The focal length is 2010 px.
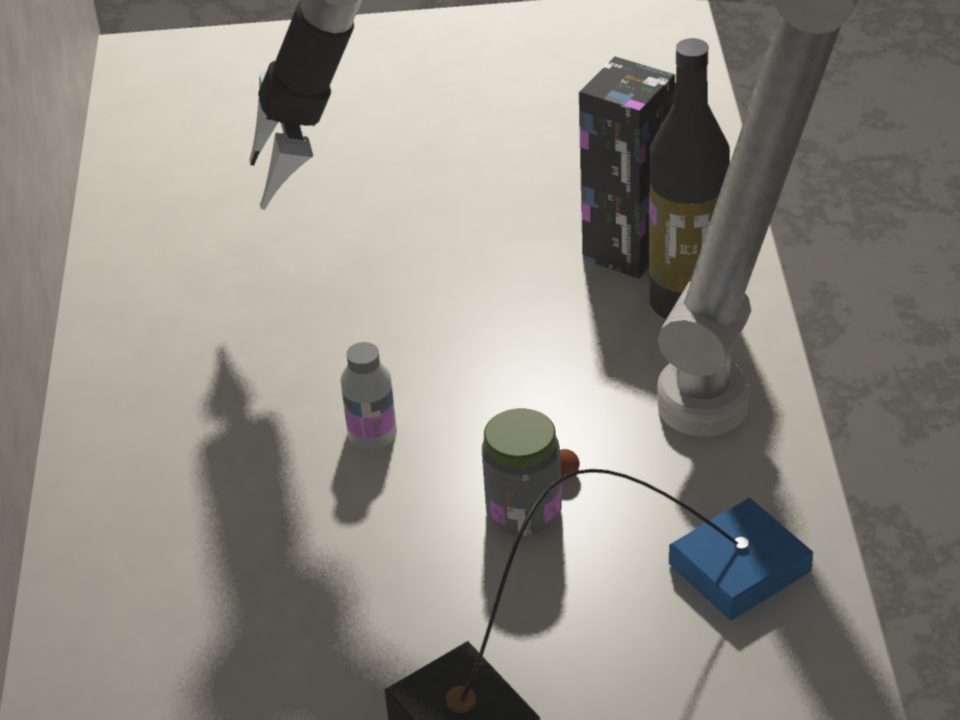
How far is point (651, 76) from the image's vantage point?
1.958m

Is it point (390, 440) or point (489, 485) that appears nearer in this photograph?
point (489, 485)

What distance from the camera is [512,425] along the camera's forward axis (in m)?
1.758

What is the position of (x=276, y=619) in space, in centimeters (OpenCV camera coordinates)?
(-17.7, 22.5, 174.1)

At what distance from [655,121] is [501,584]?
0.657 m

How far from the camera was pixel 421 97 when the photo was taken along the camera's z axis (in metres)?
2.321

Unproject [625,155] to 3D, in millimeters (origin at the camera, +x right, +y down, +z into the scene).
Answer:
(142, -200, 1961)

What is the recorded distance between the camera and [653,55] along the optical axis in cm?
236.0

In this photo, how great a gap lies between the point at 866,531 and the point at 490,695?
48.68 inches

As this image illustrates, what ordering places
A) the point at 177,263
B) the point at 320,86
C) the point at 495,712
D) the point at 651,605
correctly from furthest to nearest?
the point at 177,263
the point at 320,86
the point at 651,605
the point at 495,712

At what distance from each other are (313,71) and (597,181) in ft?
1.063

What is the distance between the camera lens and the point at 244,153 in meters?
2.257

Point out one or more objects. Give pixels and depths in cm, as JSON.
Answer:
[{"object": "jar", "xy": [521, 470], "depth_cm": 174.0}]

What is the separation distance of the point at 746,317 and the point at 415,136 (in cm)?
57.0

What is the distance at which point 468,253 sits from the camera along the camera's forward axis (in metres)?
2.103

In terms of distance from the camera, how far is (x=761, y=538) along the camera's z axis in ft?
5.715

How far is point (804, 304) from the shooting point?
3.089m

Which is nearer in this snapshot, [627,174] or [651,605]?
[651,605]
